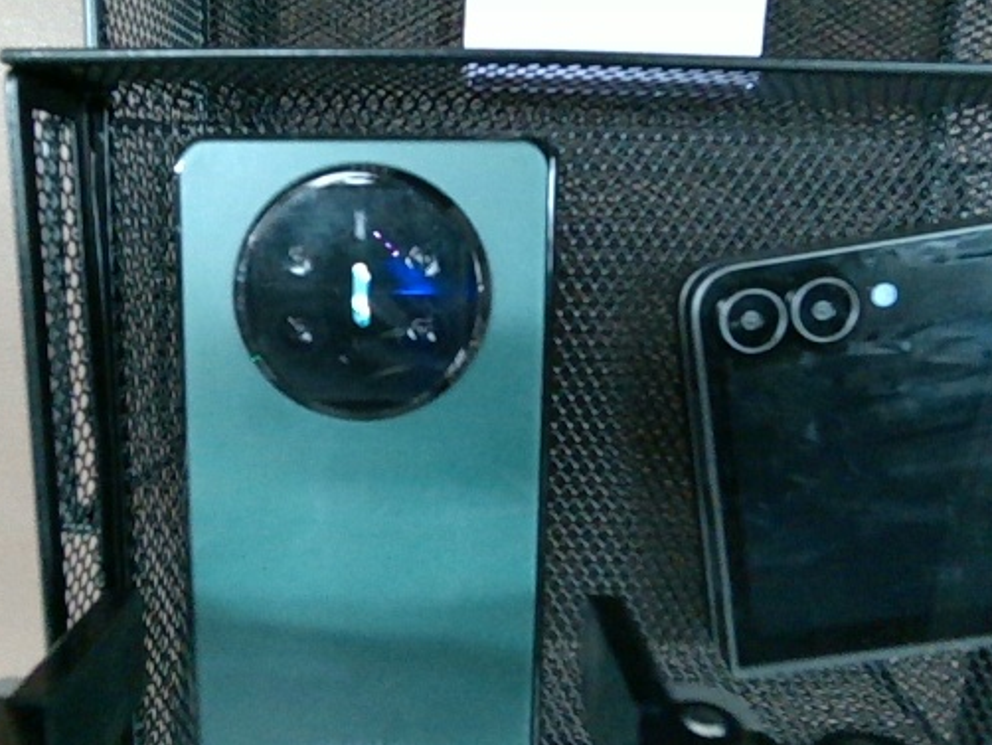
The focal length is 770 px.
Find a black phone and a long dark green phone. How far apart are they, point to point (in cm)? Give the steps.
Black phone: pixel (870, 374), depth ≈ 14.1 cm
Long dark green phone: pixel (364, 279), depth ≈ 14.0 cm
Difference in the image plane ≈ 9.6 cm
Depth difference = 14.1 - 14.0 = 0.1 cm
Straight-line distance = √(difference in the image plane² + depth difference²) = √(9.6² + 0.1²) = 9.6 cm
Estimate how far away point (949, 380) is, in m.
0.141
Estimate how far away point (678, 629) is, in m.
0.211
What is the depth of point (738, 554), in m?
0.148
